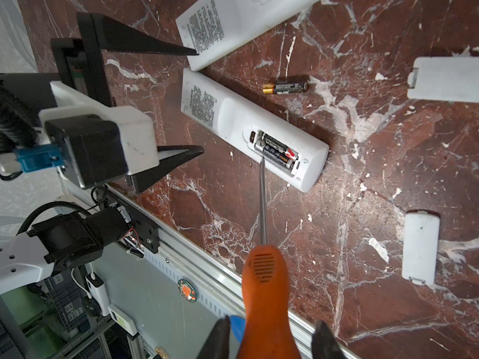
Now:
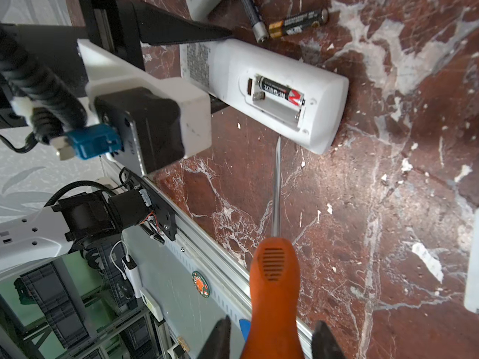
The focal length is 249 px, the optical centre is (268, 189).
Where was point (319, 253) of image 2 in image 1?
[302, 251]
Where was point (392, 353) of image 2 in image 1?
[358, 318]
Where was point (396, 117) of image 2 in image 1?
[355, 156]
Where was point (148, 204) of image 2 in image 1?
[128, 220]
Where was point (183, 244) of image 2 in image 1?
[167, 255]
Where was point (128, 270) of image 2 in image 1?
[94, 288]
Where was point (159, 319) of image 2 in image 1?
[133, 333]
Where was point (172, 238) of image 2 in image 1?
[155, 251]
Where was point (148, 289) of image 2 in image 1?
[117, 305]
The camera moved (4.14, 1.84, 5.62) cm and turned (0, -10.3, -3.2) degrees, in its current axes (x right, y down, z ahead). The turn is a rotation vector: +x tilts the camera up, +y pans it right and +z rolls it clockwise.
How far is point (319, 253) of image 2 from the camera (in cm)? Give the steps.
Same point in image 1: (302, 251)
Lens distortion: small
With the camera's turn undone = (302, 251) rotated by (0, 10.3, 3.2) degrees = (345, 257)
Parallax in x = 345 - 319 = 26 px
Pixels from centre = 345 - 268 = 77 px
Depth = (focal length * move right - pixels from centre * move ahead) / parallax = (249 * 4.14 - 77 * 5.62) / 26 = (1030.86 - 432.74) / 26 = 598.12 / 26 = 23.0 cm
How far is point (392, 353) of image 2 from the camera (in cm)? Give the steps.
Same point in image 1: (358, 318)
Lens distortion: small, but non-square pixels can throw off triangulation
Estimated depth ≈ 20.6 cm
